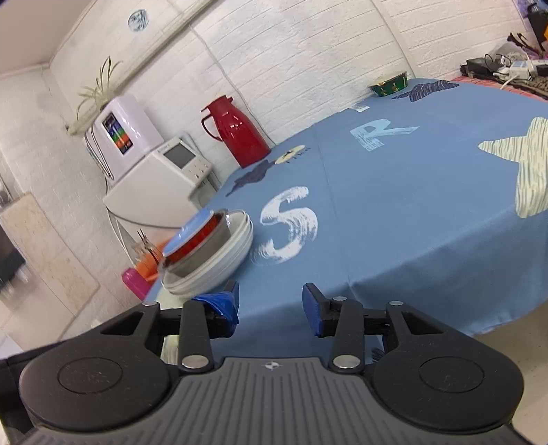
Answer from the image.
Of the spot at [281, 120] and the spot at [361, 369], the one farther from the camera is the spot at [281, 120].
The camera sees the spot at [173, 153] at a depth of 36.6 inches.
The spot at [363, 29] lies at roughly 29.1 inches from the camera.
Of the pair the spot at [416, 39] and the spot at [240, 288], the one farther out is the spot at [416, 39].
